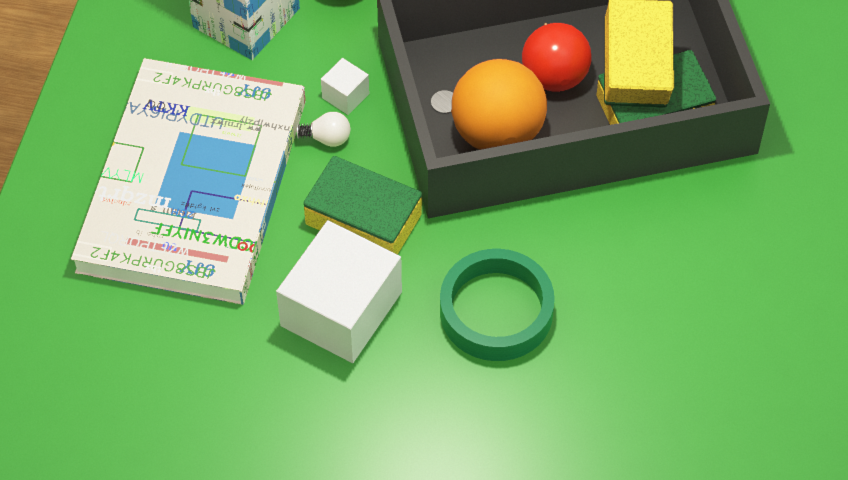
The straight-line distance between the book at pixel 190,181 and the sponge at pixel 363,204 is 0.15 m.
From the viewpoint of this photo, the book at pixel 190,181 is 1.74 m away.
In camera coordinates, the coin at pixel 442,101 has a depth of 1.80 m.
From the viewpoint of this photo, the sponge at pixel 363,204 is 1.71 m away.
The range from the camera to the box at pixel 339,291 is 1.63 m.
The camera's distance to point 219,294 comes out to 1.69 m.
The range from the camera to point 678,137 is 1.73 m.
From the coin at pixel 442,101 to the box at pixel 339,291 it is 0.25 m.
